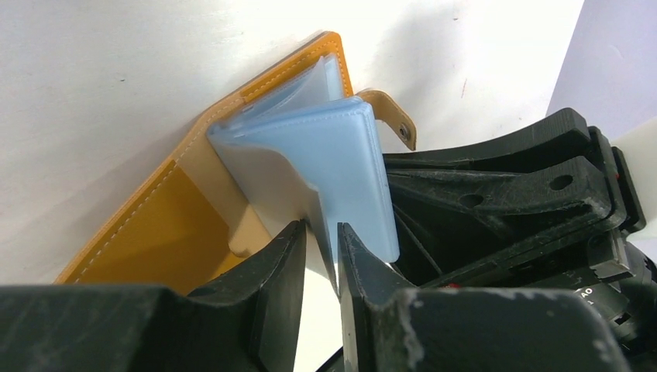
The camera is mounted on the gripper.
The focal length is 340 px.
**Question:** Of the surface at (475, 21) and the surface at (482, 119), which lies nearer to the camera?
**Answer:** The surface at (475, 21).

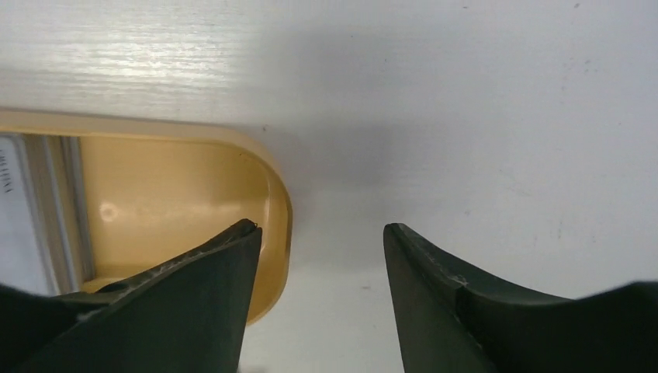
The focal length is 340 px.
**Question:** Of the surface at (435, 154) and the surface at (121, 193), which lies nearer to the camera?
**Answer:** The surface at (121, 193).

